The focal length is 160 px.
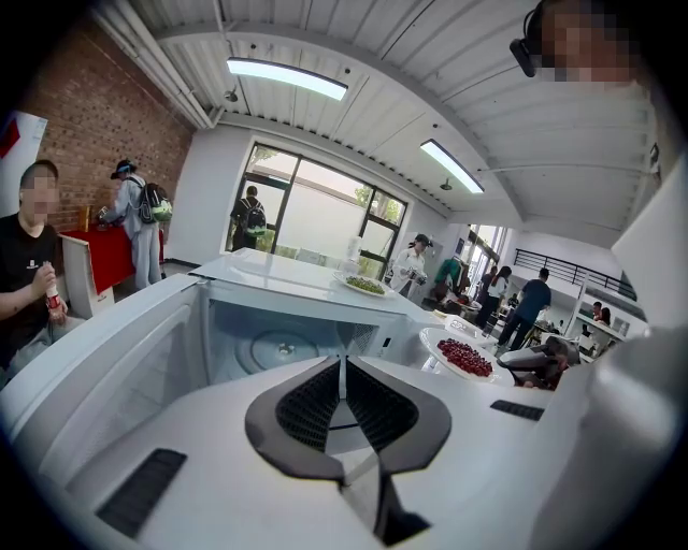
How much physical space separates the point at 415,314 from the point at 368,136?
9.847 feet

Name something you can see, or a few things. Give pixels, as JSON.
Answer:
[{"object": "red plate", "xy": [464, 355]}]

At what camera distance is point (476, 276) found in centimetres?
464.0

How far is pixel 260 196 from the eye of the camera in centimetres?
279.9

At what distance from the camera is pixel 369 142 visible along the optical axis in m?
2.276

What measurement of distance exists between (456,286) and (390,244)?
2.222 meters

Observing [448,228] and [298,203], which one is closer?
[298,203]

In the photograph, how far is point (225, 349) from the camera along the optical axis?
30.3cm

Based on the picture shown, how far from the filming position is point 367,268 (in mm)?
3940

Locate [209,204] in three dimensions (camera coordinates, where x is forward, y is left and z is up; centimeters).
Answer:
(231.5, 243.0, 135.0)

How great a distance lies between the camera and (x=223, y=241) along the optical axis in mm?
2624

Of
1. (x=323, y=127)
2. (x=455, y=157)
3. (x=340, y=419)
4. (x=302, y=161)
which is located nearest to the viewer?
(x=340, y=419)

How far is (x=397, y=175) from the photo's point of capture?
3042 mm

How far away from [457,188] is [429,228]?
4.124ft

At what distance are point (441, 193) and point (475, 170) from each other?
129.3cm

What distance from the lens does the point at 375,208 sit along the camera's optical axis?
3553 millimetres

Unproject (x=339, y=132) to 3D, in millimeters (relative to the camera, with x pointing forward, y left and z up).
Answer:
(2206, 67, 2472)

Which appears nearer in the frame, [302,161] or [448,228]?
[302,161]
